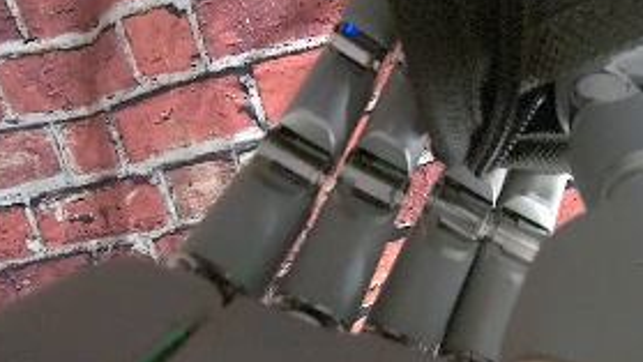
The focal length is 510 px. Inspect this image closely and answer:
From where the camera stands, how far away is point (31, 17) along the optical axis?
2.154ft

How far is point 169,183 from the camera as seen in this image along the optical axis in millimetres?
621

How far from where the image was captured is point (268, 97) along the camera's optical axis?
0.55 m

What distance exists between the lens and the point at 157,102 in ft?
1.96

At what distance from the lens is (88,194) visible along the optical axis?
69.0 centimetres

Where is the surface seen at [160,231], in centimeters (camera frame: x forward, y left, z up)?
(64.1, 16.9, -5.5)

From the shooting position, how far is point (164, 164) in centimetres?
61.8

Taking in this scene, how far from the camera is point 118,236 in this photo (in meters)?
0.67

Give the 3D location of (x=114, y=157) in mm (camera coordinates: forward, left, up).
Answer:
(655, 217, 21)

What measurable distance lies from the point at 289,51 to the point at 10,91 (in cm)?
32.4

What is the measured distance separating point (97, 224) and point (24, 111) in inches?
5.29

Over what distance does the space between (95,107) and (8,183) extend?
132 mm

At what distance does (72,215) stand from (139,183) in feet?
0.37

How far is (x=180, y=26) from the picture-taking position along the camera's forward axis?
553 millimetres

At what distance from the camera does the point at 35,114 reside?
679 millimetres

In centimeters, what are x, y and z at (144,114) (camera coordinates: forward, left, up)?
(61.2, 17.4, 6.3)

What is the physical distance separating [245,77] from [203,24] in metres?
0.06
